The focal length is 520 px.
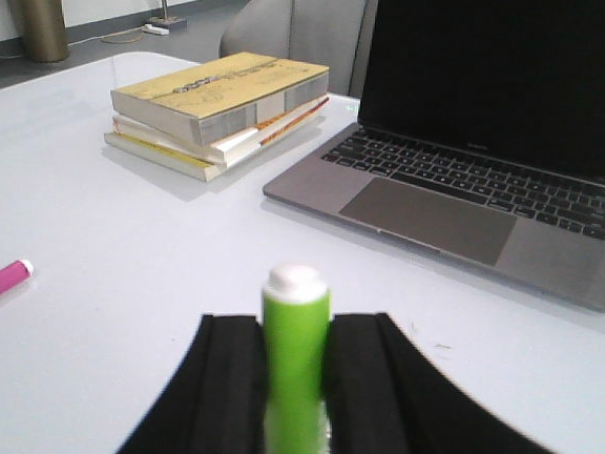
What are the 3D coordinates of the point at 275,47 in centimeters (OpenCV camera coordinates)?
(-5.2, -34.9, 100.0)

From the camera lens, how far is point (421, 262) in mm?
424

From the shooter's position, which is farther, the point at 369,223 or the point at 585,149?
the point at 585,149

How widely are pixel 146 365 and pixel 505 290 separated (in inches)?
10.44

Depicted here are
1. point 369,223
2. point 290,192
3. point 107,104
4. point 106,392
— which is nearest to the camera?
point 106,392

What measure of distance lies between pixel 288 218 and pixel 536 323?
0.708 feet

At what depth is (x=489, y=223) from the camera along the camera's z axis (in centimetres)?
46.1

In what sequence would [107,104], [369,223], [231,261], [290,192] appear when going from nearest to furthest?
1. [231,261]
2. [369,223]
3. [290,192]
4. [107,104]

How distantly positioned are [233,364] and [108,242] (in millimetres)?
365

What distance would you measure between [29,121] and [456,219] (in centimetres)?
51.5

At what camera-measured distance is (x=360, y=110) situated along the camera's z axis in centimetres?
63.0

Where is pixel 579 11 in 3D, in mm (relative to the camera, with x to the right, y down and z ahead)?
(257, -201, 489)

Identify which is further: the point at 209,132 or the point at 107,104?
the point at 107,104

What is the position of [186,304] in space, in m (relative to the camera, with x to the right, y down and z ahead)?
(-0.084, 0.056, 0.372)

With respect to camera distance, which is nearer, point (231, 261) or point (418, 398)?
point (418, 398)

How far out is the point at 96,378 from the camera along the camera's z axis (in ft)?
1.036

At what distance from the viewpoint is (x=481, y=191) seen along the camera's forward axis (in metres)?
0.506

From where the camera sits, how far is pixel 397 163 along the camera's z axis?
0.548 m

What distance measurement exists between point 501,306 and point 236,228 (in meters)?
0.221

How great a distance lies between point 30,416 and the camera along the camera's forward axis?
0.292m

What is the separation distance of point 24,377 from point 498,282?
33.6 cm

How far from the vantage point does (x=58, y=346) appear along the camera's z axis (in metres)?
0.335

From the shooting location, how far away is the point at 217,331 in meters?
0.107
